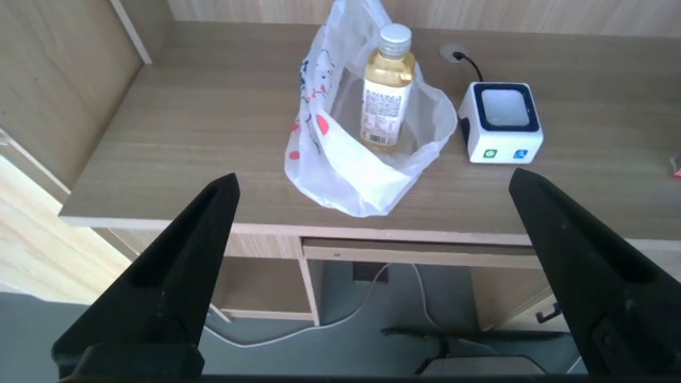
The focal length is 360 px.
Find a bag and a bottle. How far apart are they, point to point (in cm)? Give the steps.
Bag: at (358, 181), depth: about 43.0 cm
Bottle: at (391, 65), depth: about 41.8 cm
Offset across the image: about 14.1 cm
Depth offset = 43.0 - 41.8 = 1.2 cm
Distance = sqrt(offset across the image^2 + depth offset^2) = sqrt(14.1^2 + 1.2^2) = 14.2 cm
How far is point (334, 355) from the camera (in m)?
1.011
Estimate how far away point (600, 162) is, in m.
0.525
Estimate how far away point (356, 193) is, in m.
0.439
